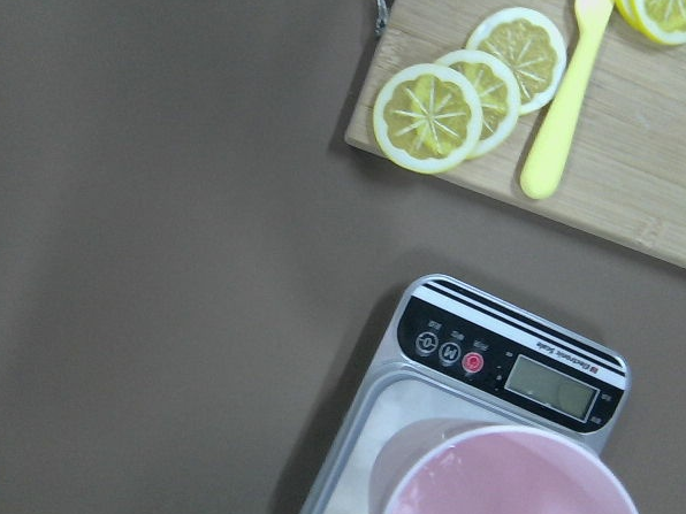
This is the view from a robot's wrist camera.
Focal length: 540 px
Comparing point (643, 435) with point (50, 67), the object at greater depth is point (643, 435).
Looking through the camera, point (463, 248) is about 321 mm away.
Point (170, 228) appears at a camera distance of 302 mm.
The distance between the camera and point (181, 239) comes out to 303 mm.
Going straight from point (231, 59) to point (135, 345) covers 171 mm.
